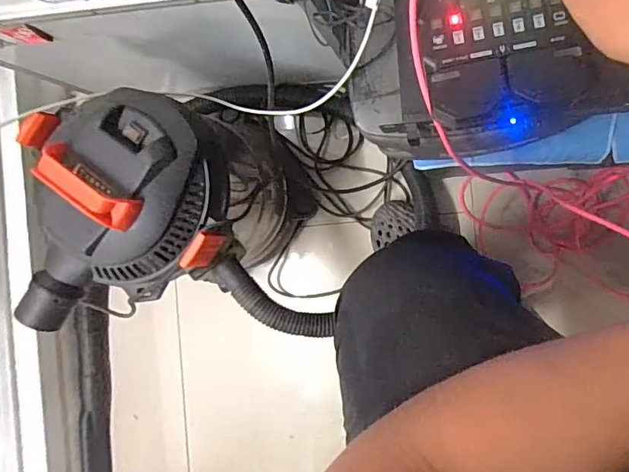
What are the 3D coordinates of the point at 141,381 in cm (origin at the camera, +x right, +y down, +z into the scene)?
(-33.2, 28.7, 105.6)

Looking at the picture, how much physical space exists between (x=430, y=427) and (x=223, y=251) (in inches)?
18.20

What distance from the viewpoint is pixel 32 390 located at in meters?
1.02

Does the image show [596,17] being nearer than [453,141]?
Yes

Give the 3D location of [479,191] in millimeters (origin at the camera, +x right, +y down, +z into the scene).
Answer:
(309, -84, 856)

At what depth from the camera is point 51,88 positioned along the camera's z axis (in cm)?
108.6

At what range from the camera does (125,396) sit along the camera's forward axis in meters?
1.07

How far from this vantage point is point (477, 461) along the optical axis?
0.893ft

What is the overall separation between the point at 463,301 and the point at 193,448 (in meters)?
0.86

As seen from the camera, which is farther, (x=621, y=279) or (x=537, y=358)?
(x=621, y=279)

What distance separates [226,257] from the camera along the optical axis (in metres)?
0.71

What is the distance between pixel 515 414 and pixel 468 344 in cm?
8.1

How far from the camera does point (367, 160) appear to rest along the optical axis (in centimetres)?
91.3

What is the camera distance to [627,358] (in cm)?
27.5

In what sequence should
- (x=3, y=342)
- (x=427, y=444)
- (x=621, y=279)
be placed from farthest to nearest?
(x=3, y=342) > (x=621, y=279) > (x=427, y=444)

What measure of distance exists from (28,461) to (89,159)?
0.67 metres

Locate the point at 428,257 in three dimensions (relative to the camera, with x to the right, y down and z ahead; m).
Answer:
(0.104, 0.019, 0.421)

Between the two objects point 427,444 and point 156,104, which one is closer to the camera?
point 427,444

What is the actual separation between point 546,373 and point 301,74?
805mm

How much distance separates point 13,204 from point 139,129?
1.667 feet

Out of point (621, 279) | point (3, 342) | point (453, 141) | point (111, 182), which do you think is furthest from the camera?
point (3, 342)

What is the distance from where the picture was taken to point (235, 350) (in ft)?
3.56

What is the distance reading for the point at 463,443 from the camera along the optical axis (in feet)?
0.91
